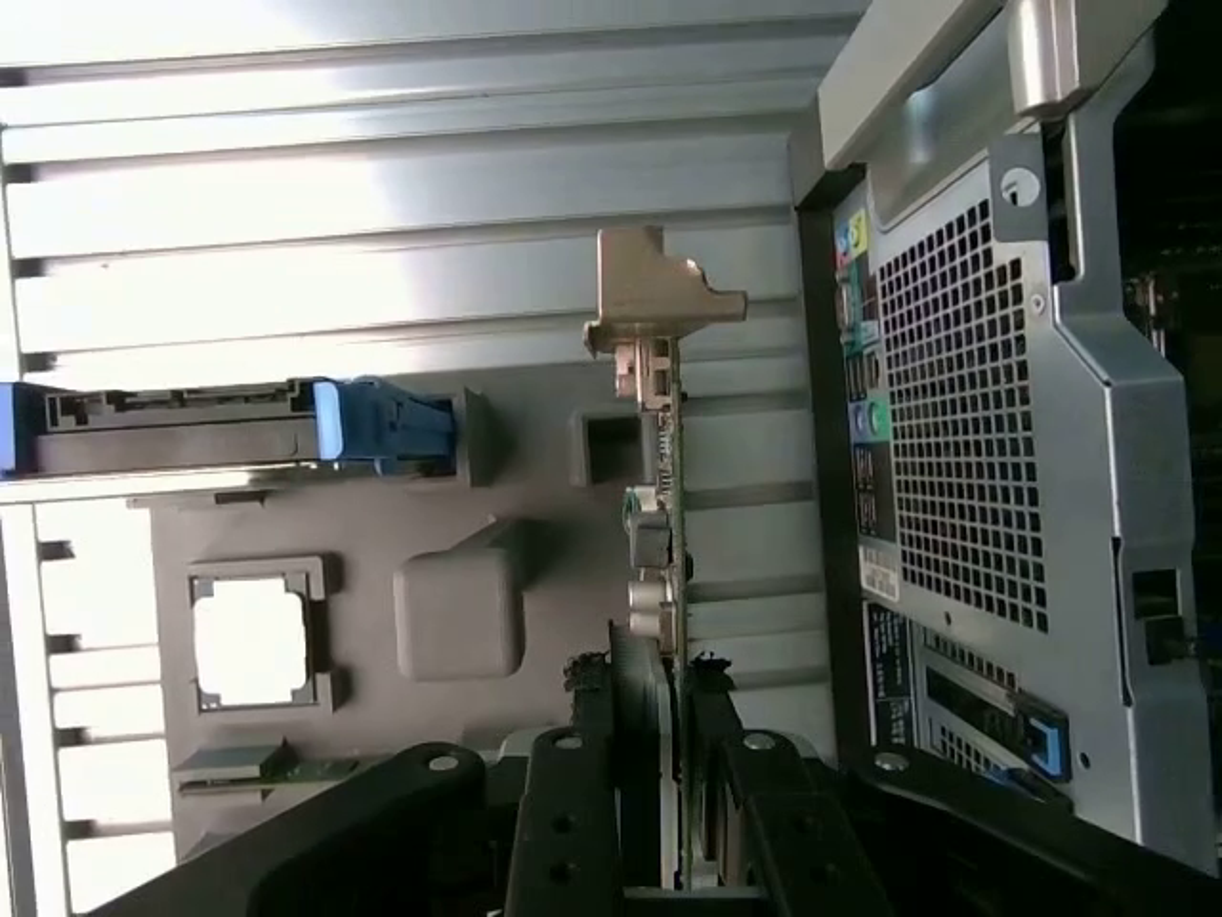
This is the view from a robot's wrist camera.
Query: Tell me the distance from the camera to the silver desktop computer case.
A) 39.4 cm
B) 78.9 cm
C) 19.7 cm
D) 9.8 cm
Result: C
